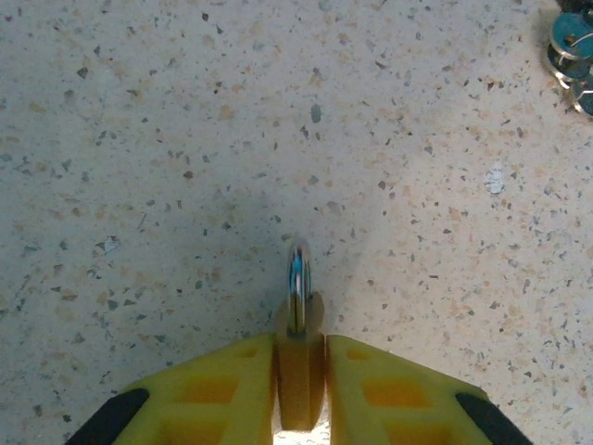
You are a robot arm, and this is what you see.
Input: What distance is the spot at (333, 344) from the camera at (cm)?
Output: Approximately 8.3 cm
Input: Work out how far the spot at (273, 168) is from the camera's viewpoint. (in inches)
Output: Approximately 4.1 in
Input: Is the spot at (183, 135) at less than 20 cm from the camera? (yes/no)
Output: Yes
